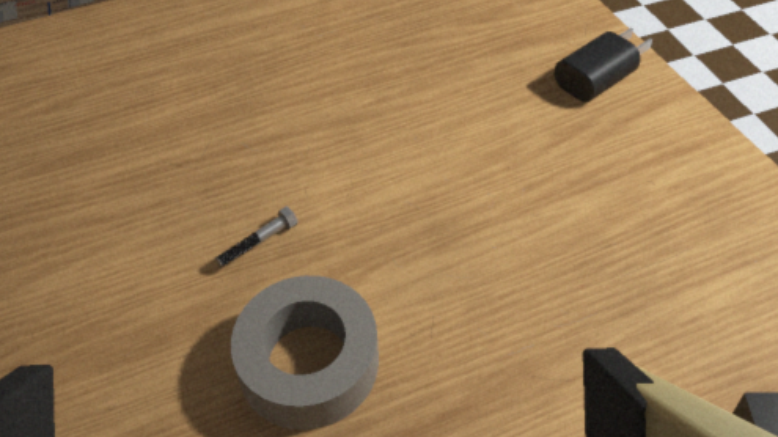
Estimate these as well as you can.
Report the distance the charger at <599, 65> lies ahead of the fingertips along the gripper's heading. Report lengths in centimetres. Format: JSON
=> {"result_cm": 27.5}
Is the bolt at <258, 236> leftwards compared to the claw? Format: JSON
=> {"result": true}
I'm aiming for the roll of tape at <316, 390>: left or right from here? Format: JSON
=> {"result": "left"}
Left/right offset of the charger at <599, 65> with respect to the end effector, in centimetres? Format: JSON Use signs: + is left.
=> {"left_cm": -12.8}
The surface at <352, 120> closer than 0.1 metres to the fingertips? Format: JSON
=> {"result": false}
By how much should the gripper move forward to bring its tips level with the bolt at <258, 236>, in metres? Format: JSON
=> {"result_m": 0.220}
